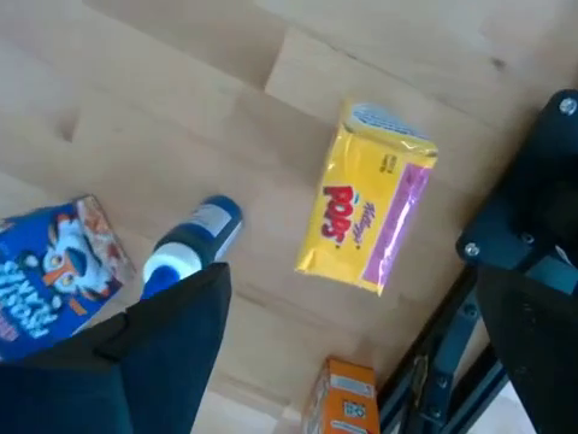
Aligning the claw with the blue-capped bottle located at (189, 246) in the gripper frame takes 3.3 in left and 1.4 in down.
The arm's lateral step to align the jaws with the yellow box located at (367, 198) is 0.3 in right.
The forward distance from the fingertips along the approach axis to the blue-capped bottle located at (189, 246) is 4.0 in.
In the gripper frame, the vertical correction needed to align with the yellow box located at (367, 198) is 0.3 in up.
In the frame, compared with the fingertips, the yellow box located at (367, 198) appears higher.
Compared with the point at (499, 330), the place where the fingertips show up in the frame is higher.
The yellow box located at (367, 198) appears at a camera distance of 6.1 in.
